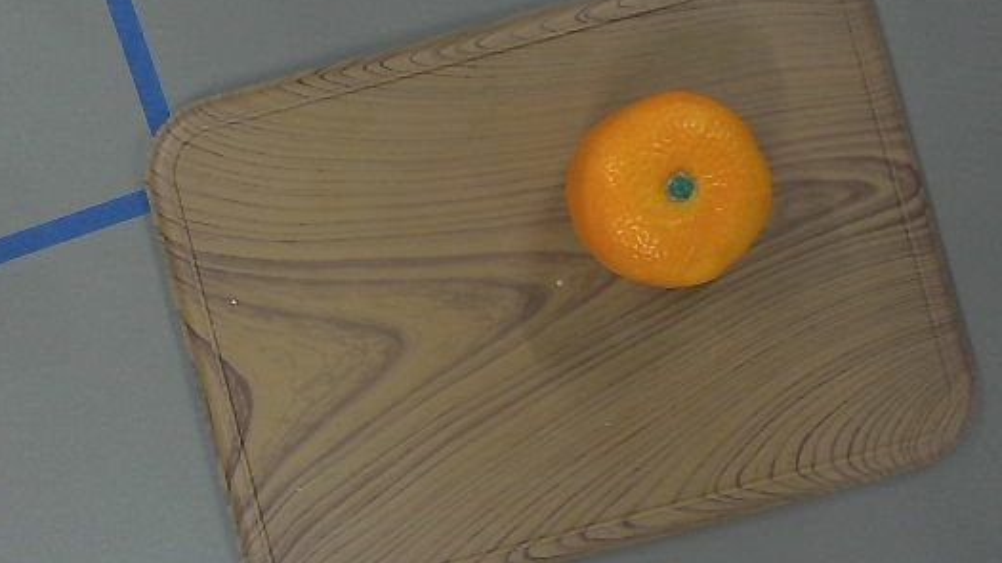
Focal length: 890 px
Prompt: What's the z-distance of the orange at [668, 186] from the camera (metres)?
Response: It's roughly 0.299 metres from the lens.

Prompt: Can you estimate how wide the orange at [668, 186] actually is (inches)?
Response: 2.7 inches, roughly.

